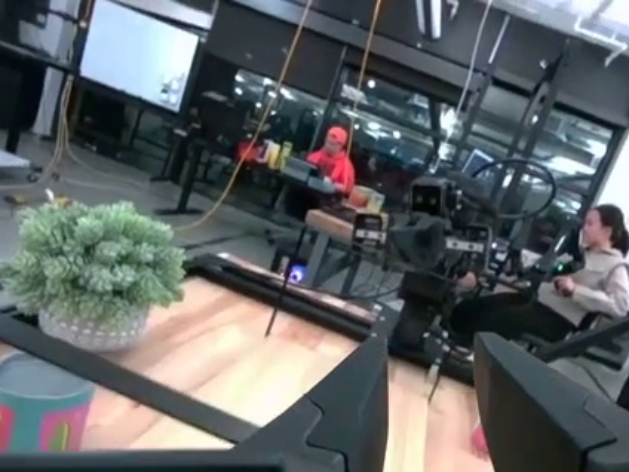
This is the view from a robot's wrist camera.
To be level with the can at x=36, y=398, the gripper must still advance 156 mm.
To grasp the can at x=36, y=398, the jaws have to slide left.
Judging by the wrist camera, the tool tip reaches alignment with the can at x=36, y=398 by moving down.
